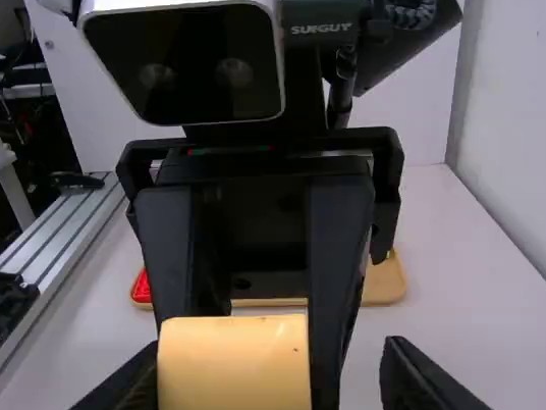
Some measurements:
How far off is the spot at pixel (187, 293) from whoever took this picture? Write numbers in words.
One hundred nine millimetres
What's the camera depth reading for the yellow block at (236, 377)? Write numbers in words.
Seventy-nine millimetres
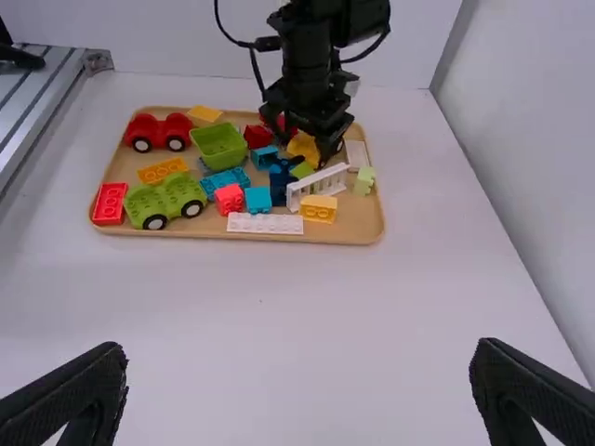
How far off is the table at (307, 297) from whoever took this picture? Write numbers in words.
Four hundred seventeen millimetres
What's the camera depth reading for the spot at pixel (296, 157)? Write numbers in words.
Five hundred twenty-eight millimetres
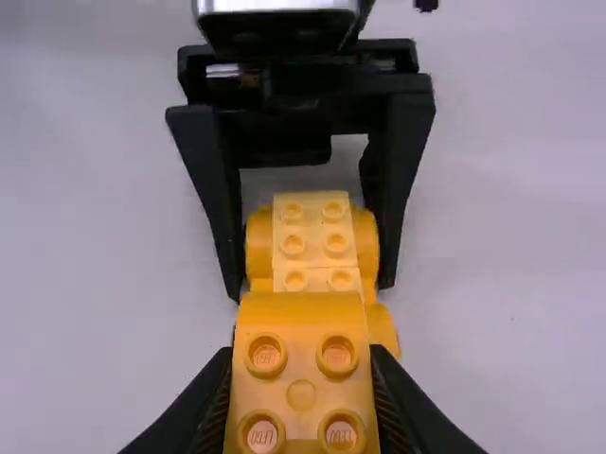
How far off is the rounded yellow block at (300, 398) from whoever took this picture? Write numbers in words.
Seventy-nine millimetres
What's the camera depth reading for the spot at pixel (233, 271)? Write numbers in words.
One hundred fifty millimetres
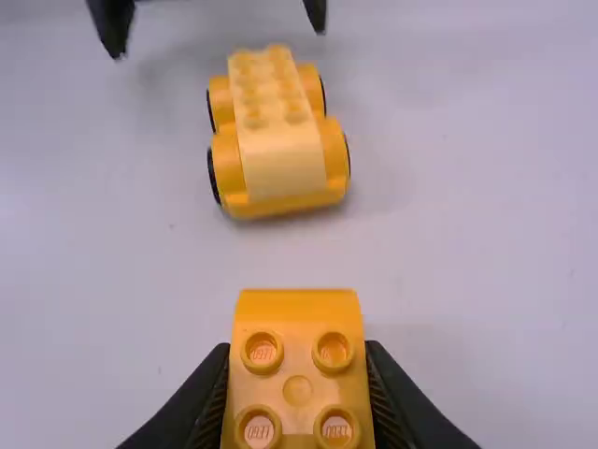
How far off is the yellow block at (297, 387) from whoever took this picture? Write numbers in words.
Eighty millimetres
What's the camera depth reading for the spot at pixel (57, 83)? Write numbers in words.
Two hundred fifty-four millimetres
